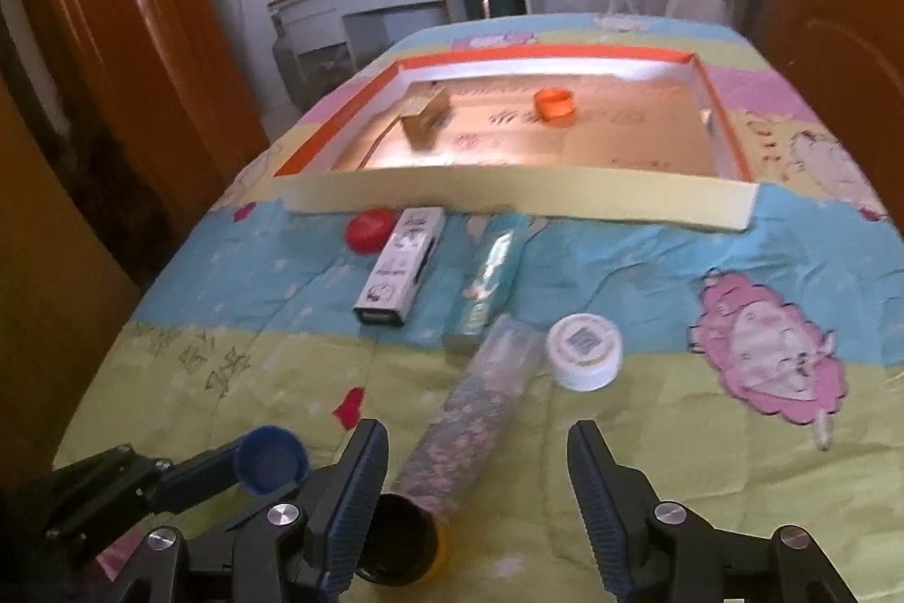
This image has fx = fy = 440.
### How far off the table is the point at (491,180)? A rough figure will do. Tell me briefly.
It's 1 inch up.

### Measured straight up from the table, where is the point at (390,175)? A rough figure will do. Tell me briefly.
Its height is 1 inch.

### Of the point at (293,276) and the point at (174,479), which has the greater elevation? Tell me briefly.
It's the point at (174,479).

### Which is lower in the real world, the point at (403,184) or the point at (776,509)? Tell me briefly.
The point at (776,509) is lower.

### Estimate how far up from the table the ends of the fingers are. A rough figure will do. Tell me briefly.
The tips are 1 inch up.

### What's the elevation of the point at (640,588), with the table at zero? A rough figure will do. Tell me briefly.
Its height is 3 inches.

